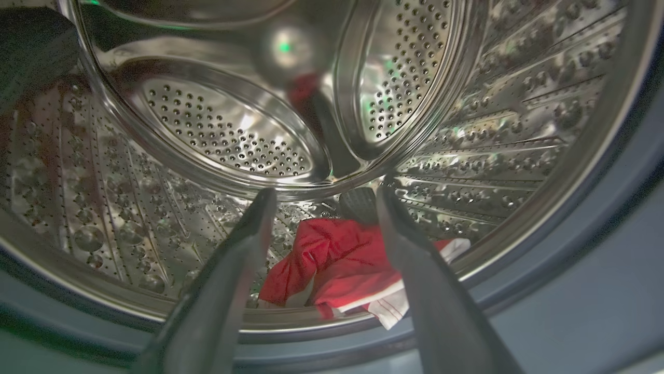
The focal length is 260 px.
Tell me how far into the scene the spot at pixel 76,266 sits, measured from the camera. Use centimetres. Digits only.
13.9
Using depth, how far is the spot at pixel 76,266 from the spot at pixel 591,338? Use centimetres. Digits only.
29.4
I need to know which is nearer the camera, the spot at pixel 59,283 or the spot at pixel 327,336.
spot at pixel 59,283
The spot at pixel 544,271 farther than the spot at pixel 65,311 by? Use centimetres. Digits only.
4.2
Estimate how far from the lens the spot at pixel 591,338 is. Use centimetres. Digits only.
13.1
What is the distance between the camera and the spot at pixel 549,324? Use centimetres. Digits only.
15.1
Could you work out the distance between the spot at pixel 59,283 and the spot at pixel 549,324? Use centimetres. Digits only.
28.1
